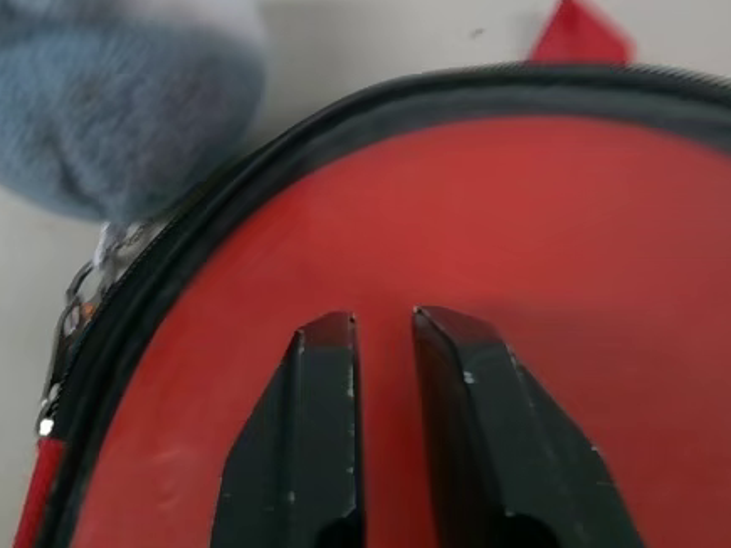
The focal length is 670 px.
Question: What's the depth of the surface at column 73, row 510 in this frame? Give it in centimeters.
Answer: roughly 11.1cm

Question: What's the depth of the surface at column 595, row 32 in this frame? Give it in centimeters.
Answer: roughly 15.5cm

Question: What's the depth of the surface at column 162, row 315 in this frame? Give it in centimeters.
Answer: roughly 12.3cm

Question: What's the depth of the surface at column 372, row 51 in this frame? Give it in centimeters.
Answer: roughly 16.7cm

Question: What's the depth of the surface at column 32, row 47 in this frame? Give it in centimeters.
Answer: roughly 10.7cm

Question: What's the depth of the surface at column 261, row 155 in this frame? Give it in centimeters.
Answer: roughly 13.2cm

